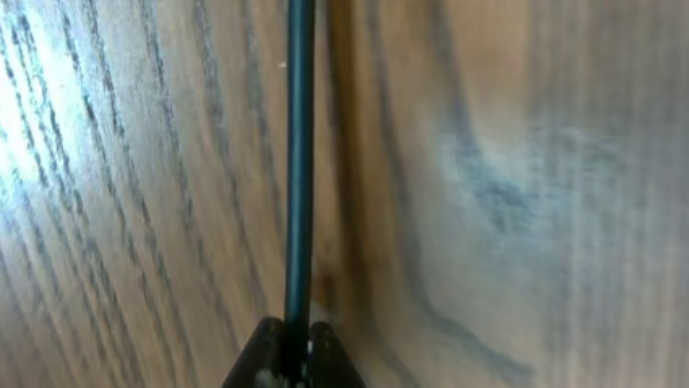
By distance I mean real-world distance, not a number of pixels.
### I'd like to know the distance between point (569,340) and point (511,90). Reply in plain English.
roughly 0.053 m

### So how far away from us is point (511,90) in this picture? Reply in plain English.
It's about 0.091 m away.

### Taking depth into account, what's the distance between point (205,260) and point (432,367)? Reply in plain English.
About 0.051 m.

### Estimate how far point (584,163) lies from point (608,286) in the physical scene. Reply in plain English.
About 0.026 m, straight-line.

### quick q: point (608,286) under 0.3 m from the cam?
Yep

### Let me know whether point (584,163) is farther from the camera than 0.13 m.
Nope

